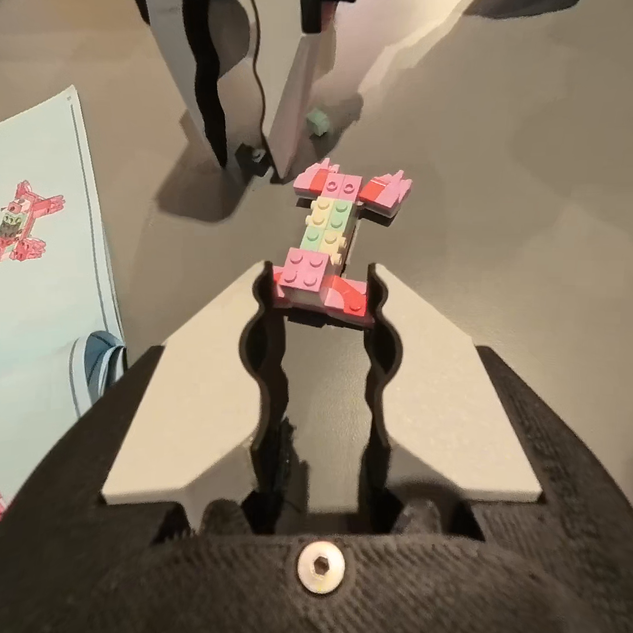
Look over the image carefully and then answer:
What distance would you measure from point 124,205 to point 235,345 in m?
0.159

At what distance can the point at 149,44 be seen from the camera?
0.861ft

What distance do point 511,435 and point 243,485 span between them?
5.1 centimetres

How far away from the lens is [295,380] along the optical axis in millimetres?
158

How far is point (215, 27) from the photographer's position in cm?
17.9

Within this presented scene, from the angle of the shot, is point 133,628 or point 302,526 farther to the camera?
point 302,526

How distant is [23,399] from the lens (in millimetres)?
145

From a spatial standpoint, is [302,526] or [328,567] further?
[302,526]

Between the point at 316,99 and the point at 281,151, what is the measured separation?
5.8 cm

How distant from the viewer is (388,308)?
108 millimetres

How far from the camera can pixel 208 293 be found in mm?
181

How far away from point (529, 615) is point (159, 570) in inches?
1.83

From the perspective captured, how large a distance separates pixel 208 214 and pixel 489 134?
147 millimetres

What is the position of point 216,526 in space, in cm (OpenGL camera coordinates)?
(-1.5, -3.2, -5.9)

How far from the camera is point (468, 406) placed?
3.08 inches

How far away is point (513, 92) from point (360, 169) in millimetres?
90

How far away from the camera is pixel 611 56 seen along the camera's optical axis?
190mm

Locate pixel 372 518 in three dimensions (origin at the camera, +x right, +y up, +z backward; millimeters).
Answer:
(20, -71, -135)

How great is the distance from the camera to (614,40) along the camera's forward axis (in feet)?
0.635

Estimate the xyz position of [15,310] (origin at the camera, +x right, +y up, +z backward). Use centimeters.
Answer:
(-14.9, 0.3, -19.3)
